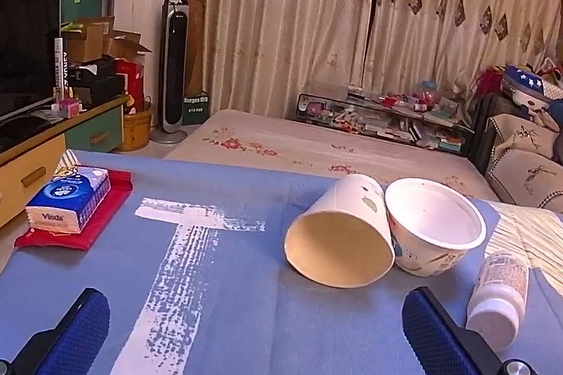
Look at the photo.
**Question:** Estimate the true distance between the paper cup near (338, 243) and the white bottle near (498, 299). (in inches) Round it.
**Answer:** About 5 inches.

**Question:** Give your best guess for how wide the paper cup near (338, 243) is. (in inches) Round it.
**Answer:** Looks like 3 inches.

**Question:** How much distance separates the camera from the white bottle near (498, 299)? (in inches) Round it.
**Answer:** Maybe 8 inches.

